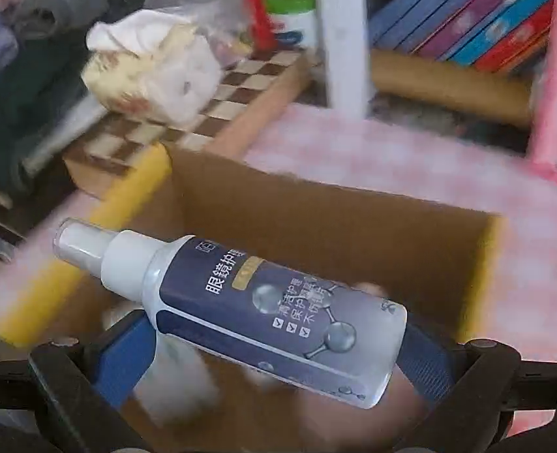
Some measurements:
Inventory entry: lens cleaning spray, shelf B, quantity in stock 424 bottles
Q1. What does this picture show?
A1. A robot gripper is holding a white spray bottle with a dark blue label above an open cardboard box.

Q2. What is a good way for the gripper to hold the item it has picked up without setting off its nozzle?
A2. Grip the body, not the nozzle.

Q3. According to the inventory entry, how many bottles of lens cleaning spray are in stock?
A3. There are 424 bottles in stock.

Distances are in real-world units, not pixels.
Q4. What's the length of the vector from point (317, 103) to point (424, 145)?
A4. 6.5 inches

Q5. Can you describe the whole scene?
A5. A gripper holds a labelled spray bottle over an open cardboard box with yellow edges. The box sits on a pink and white checked cloth. Behind it are a checkered board, a crumpled pale package and a row of colourful book-like spines.

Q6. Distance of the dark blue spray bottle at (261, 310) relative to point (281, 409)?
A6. 8.4 inches

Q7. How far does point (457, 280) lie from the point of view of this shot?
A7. 11.6 inches

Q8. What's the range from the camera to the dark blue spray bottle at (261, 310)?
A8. 4.7 inches

